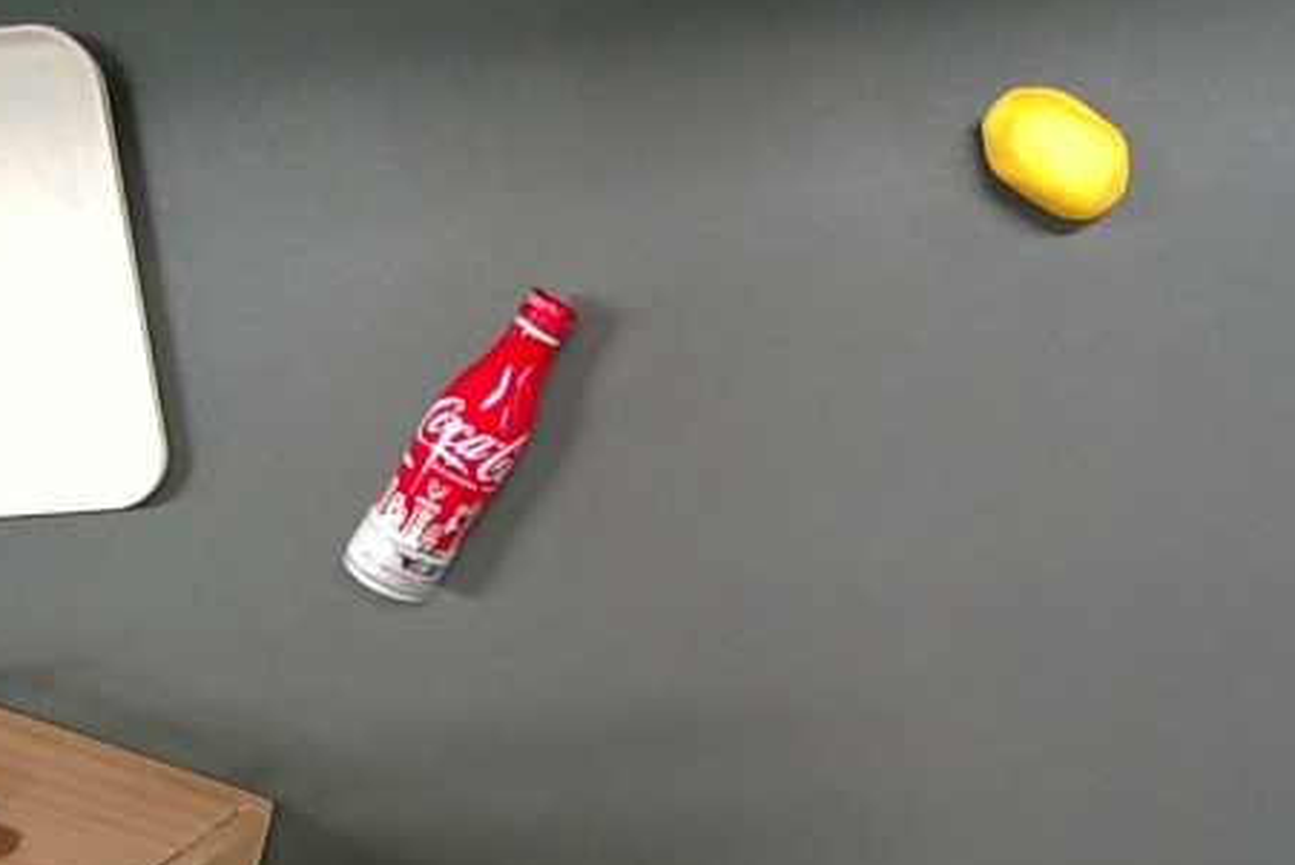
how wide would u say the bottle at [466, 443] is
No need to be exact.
about 0.05 metres
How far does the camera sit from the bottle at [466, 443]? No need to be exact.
about 0.59 metres
